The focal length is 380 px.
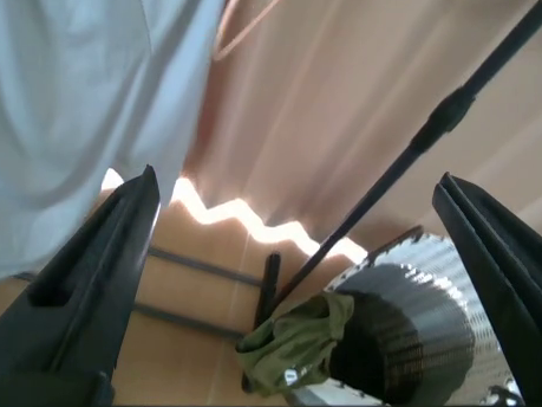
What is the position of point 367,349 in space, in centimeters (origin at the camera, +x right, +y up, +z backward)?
(27.0, -40.8, -106.1)

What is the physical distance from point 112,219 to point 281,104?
0.720 m

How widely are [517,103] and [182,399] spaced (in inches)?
37.57

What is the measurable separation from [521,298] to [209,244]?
1007 mm

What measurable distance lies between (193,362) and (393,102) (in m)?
0.760

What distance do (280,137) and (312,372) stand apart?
51.5 cm

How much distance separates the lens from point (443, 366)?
0.880m

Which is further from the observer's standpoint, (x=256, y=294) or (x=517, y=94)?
(x=256, y=294)

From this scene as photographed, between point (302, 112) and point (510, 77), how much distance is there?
0.395 metres

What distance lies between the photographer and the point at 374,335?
1.068m

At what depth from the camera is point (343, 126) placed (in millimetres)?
837

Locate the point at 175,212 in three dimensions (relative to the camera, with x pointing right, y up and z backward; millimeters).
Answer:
(-276, -26, -1099)

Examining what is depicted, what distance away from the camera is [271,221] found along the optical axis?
117.5cm

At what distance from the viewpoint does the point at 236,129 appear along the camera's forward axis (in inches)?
34.84

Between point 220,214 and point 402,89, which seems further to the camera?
point 220,214

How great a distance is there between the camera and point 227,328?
99.8 cm

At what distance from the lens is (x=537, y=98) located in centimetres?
70.4

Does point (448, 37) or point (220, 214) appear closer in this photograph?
point (448, 37)

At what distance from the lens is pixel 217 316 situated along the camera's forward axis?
1005mm

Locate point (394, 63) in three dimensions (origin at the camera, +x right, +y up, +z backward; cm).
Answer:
(22.8, 25.8, -70.0)

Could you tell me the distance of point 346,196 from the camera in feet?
3.430
